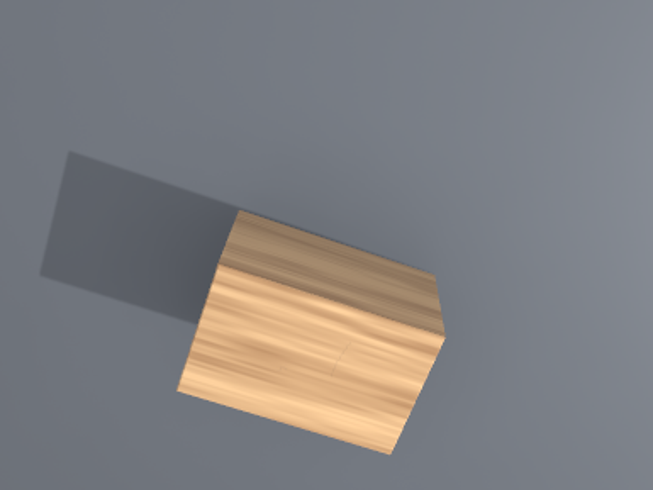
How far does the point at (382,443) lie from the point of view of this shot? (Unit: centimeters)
21.0 cm.

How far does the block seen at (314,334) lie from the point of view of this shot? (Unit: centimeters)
19.7 cm.

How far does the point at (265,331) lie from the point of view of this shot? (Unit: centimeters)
19.7 cm.

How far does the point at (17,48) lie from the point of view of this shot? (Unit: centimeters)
20.5 cm.

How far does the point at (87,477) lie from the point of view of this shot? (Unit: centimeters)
26.3 cm.

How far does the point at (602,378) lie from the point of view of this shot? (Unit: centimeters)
23.9 cm.

